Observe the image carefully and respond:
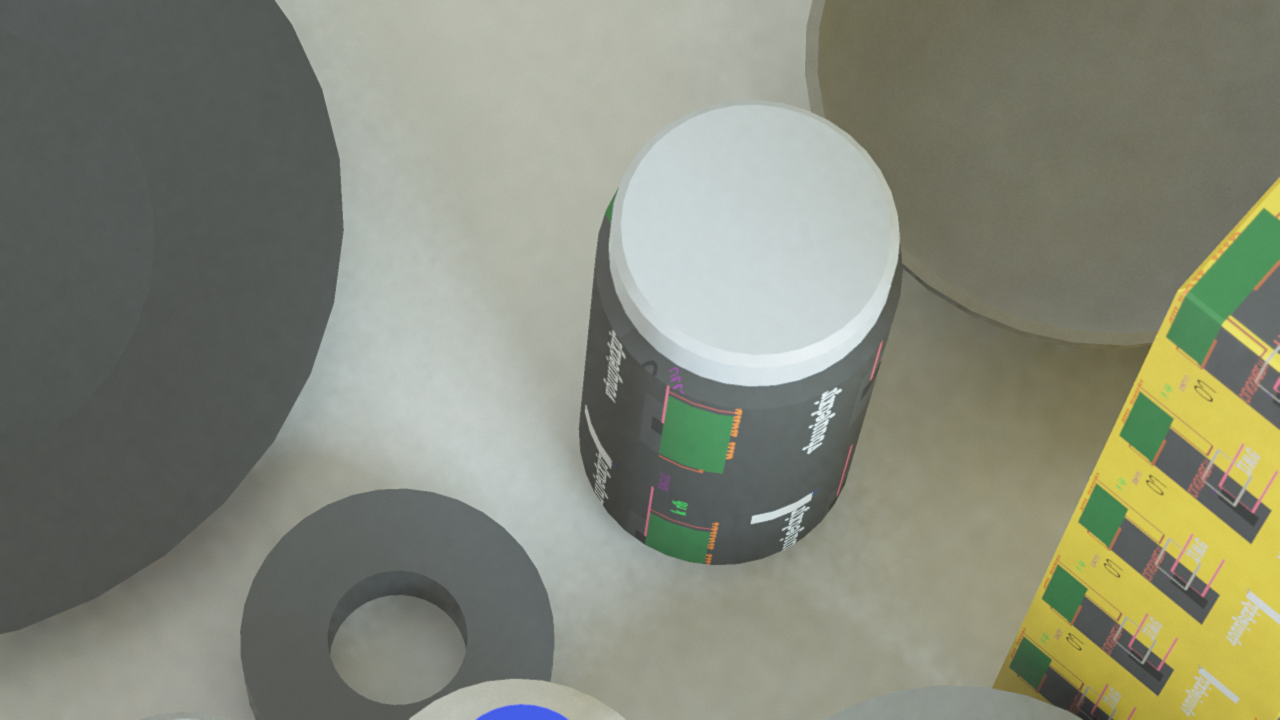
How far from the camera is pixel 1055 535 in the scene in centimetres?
95.3

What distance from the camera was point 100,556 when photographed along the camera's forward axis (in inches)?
36.29

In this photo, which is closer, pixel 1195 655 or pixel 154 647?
pixel 1195 655

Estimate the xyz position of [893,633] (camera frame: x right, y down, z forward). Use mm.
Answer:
(60, 64, 943)

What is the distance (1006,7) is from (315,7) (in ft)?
0.56

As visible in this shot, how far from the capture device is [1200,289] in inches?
27.52

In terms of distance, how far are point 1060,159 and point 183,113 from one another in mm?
214

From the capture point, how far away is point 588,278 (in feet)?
3.19

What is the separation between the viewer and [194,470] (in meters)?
0.93

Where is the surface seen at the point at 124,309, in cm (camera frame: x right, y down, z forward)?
(-12.3, -1.2, 95.8)

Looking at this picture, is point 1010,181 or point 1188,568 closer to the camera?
point 1188,568

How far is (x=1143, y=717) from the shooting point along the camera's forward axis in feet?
2.88

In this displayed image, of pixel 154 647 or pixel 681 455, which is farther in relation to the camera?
pixel 154 647

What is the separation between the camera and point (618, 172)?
0.98m

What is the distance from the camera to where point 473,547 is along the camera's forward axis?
3.036 feet

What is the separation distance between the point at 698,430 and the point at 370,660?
12.1 centimetres

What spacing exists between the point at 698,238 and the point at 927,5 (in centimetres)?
17.6

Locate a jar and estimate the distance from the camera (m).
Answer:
(736, 330), 0.825 m
